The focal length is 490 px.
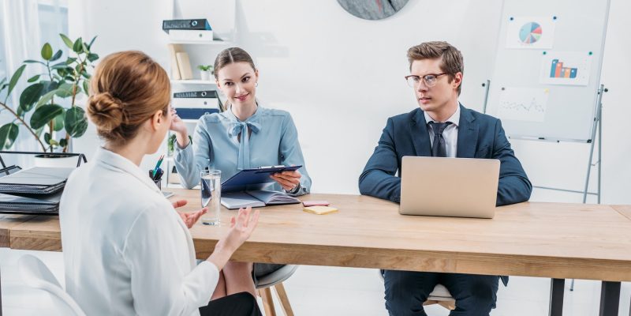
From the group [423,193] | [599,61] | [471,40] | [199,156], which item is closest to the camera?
[423,193]

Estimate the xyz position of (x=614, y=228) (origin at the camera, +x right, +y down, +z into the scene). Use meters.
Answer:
(0.86, 0.20, 1.42)

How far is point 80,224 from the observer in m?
0.93

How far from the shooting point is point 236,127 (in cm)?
206

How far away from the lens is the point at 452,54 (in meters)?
1.94

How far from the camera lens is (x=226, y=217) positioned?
57.1 inches

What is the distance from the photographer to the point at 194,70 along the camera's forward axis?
372 centimetres

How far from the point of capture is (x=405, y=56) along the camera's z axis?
139 inches

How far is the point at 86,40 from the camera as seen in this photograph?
12.5ft

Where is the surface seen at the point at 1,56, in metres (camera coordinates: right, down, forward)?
(-2.17, -0.70, 3.41)

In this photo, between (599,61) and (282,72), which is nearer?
(599,61)

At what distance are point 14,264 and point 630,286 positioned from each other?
11.6 ft

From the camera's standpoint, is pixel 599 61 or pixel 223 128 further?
pixel 599 61

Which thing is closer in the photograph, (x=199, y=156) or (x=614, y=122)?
(x=199, y=156)

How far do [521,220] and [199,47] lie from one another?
284cm

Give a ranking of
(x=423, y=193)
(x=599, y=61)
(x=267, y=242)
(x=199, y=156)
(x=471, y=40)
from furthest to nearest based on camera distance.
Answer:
(x=471, y=40)
(x=599, y=61)
(x=199, y=156)
(x=423, y=193)
(x=267, y=242)

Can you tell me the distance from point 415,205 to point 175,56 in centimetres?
255

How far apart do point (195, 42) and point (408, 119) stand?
1.98 m

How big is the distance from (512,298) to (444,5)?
1.99 metres

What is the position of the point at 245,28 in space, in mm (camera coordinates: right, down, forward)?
(-519, -959, 3660)

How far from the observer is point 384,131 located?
200 cm

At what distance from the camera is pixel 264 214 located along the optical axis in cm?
150

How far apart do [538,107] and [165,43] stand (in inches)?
105
